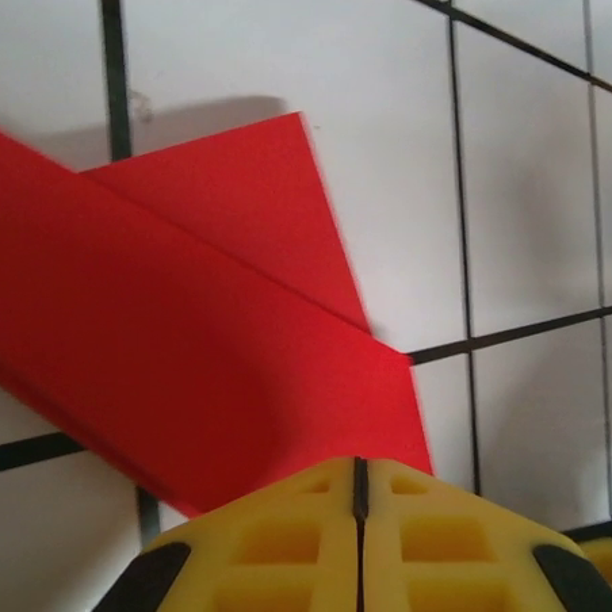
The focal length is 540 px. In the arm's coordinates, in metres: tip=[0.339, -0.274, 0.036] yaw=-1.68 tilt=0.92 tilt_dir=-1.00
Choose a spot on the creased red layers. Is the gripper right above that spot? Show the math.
Creased red layers: at (194, 340)
Going straight down, the gripper lands at: (282, 462)
Gap right in the picture ≈ -0.019 m
Gap up in the picture ≈ 0.025 m
Picture right, in the arm's axes = (cos(yaw), sin(yaw)) = (cos(-1.68), sin(-1.68)) = (-0.109, -0.994)
Picture up, in the arm's axes = (-sin(yaw), cos(yaw)) = (0.994, -0.109)
Move = gap right * picture right + gap up * picture up = -0.019 * (-0.109, -0.994) + 0.025 * (0.994, -0.109) = (0.027, 0.016) m
New position = tip + move = (0.339, -0.274) + (0.027, 0.016) = (0.366, -0.258) m
Length of the move = sqrt(0.027^2 + 0.016^2) = 0.031 m
Lined up (within 0.02 m)? 0.031 >= 0.02, so no
